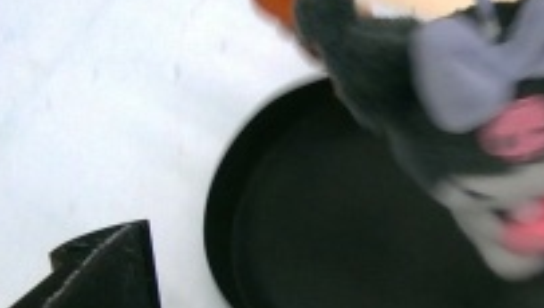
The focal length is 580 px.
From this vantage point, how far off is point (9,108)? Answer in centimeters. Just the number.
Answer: 41.6
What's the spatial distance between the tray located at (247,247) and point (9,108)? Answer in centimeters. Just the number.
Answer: 21.0
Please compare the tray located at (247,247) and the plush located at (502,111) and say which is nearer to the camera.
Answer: plush
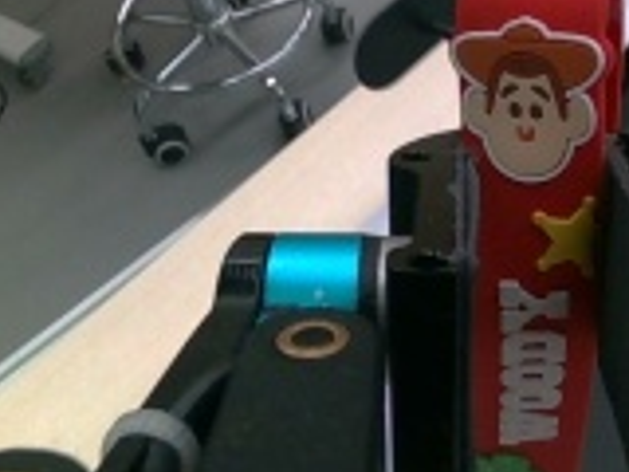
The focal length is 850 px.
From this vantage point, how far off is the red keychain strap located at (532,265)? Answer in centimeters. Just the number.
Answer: 9.3
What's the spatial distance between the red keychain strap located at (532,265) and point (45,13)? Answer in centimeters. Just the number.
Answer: 168.5
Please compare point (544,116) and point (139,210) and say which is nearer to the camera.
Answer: point (544,116)
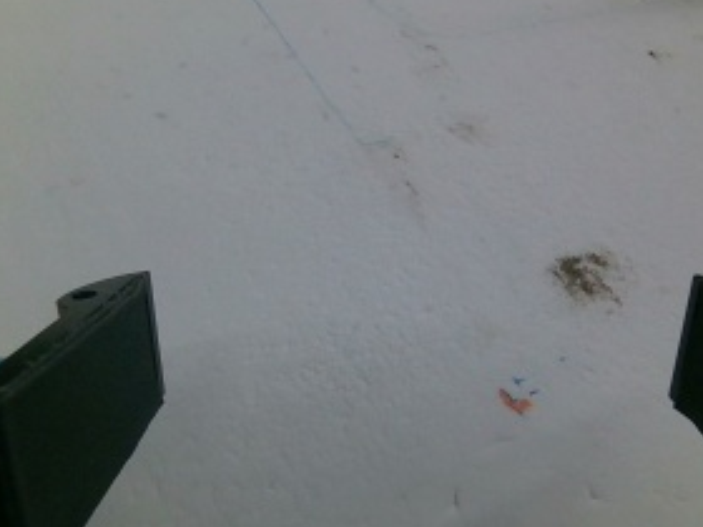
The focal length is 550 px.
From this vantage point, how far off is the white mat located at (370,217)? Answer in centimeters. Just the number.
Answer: 17.6
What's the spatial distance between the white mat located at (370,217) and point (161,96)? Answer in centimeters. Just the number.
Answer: 9.1
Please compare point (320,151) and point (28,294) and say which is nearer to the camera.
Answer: point (28,294)
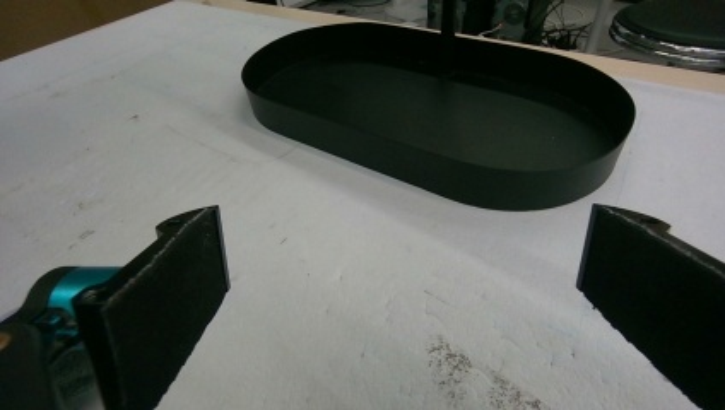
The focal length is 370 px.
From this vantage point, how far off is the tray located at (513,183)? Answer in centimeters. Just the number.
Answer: 19.5
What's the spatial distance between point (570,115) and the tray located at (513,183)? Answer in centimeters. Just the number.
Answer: 11.5
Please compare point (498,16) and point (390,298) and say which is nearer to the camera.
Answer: point (390,298)
